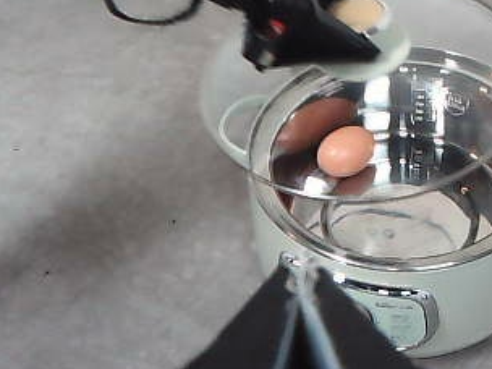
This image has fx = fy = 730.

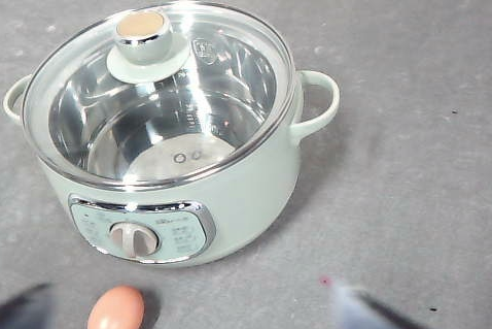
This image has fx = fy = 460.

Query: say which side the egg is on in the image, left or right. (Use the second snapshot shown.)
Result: left
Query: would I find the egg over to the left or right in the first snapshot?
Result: right
